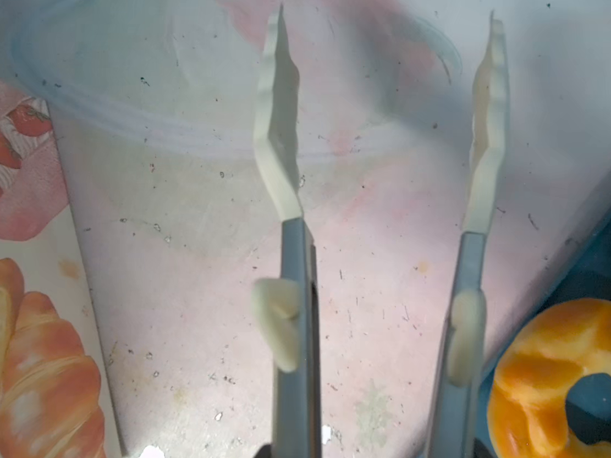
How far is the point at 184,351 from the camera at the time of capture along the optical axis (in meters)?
0.23

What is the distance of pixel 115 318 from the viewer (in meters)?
0.23

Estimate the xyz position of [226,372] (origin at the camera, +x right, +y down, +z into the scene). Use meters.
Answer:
(-0.043, 0.078, 0.220)

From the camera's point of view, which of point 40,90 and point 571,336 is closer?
point 571,336

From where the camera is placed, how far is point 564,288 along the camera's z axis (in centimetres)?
18.2

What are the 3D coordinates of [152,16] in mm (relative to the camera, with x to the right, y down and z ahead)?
(-88, -119, 248)

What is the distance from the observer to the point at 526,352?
0.550ft

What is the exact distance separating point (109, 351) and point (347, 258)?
0.15 meters

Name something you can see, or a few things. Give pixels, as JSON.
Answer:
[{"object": "ring", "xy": [600, 415]}]

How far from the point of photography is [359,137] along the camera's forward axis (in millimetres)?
217

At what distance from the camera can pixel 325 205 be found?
0.22 metres

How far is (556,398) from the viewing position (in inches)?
6.27

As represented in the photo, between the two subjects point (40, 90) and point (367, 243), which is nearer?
point (367, 243)

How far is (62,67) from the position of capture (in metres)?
0.26

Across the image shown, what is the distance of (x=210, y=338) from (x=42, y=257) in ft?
0.30

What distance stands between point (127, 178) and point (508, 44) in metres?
0.24

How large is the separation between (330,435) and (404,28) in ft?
0.73

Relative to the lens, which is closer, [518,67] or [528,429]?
[528,429]
